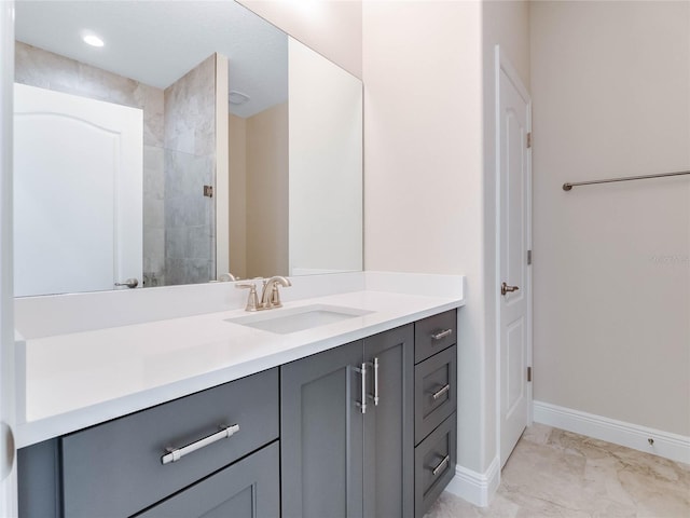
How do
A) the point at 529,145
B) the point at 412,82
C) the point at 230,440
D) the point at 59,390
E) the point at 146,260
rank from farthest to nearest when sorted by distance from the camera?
the point at 529,145
the point at 412,82
the point at 146,260
the point at 230,440
the point at 59,390

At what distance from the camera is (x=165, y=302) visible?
1093 millimetres

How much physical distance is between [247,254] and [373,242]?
724 mm

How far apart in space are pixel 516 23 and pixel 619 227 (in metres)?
1.24

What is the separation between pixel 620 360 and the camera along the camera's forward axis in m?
1.94

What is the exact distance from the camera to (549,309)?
214 centimetres

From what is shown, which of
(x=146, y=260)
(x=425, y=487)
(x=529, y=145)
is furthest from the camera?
(x=529, y=145)

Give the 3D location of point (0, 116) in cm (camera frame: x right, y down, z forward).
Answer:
(-34, -14, 35)

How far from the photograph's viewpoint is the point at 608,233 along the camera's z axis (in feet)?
6.40

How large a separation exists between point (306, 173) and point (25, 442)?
1.40m

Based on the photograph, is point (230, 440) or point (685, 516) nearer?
point (230, 440)

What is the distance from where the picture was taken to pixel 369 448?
3.38 feet

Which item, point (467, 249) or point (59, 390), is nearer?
point (59, 390)

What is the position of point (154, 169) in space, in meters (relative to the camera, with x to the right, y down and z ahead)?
(-0.58, -0.27, 1.08)

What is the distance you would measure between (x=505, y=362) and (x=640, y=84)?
162 cm

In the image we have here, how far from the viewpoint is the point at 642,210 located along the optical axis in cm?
185

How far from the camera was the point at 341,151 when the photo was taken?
1806mm

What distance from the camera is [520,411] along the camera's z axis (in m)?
1.98

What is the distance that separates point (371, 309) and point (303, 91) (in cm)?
105

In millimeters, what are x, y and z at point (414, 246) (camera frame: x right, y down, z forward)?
(332, -59, 1674)

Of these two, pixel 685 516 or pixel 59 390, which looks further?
pixel 685 516

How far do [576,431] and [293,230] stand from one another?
2006 mm

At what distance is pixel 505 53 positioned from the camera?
1.69 meters
